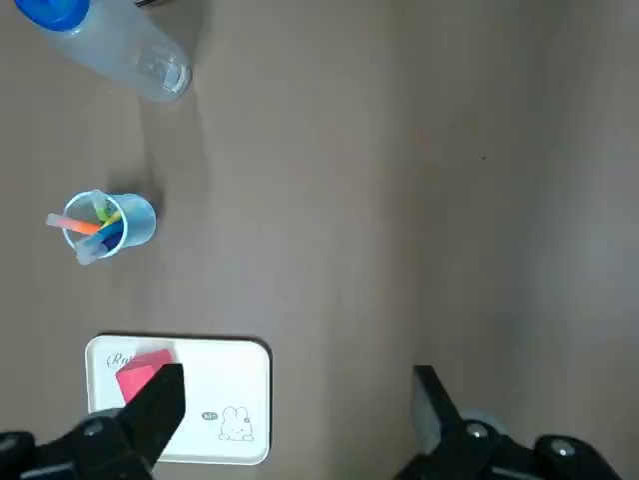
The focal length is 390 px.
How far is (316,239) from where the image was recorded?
0.615 metres

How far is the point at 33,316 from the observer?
64.2 cm

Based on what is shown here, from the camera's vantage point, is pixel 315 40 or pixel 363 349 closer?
pixel 315 40

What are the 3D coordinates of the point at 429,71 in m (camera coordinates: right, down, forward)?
(0.163, -0.261, 0.577)

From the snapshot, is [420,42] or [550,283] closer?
[420,42]

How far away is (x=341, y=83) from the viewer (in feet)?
1.911

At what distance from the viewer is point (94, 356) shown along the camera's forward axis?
64.8 centimetres

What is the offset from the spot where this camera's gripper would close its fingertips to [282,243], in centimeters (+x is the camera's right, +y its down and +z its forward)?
(-5.4, -5.4, 46.1)

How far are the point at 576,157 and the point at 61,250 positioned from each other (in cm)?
82.8

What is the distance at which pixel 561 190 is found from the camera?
0.595 m

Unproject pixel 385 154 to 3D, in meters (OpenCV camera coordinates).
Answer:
(0.099, -0.140, 0.595)

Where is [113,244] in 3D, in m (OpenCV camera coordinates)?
(-0.292, -0.002, 0.541)

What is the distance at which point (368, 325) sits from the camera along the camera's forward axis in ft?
2.070

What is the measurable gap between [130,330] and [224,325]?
15.9 centimetres

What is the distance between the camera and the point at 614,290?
613mm

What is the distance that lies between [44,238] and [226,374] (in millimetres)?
370

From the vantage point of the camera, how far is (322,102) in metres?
0.587

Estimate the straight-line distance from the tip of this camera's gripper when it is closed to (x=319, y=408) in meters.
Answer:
0.544

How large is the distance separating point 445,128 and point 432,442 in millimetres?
555

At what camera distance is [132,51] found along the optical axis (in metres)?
0.434

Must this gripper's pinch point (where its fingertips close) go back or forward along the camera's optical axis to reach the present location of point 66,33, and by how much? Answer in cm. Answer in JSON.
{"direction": "forward", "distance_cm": 20.7}

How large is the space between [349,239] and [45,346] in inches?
21.40

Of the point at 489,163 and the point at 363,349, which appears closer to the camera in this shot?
the point at 489,163

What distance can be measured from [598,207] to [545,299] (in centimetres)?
16.3

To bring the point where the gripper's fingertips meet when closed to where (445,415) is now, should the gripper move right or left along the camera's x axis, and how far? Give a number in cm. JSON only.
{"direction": "right", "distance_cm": 4.3}
